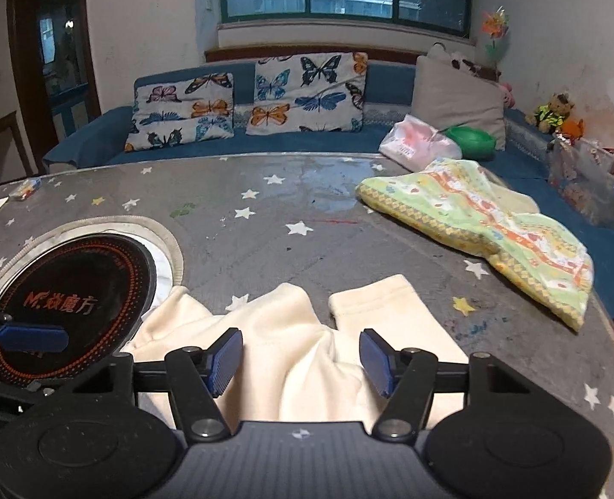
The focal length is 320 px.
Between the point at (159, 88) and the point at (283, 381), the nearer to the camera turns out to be the point at (283, 381).
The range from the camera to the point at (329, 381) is fourteen centimetres.
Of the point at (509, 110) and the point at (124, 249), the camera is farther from the point at (509, 110).
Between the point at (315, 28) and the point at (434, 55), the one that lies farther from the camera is the point at (315, 28).
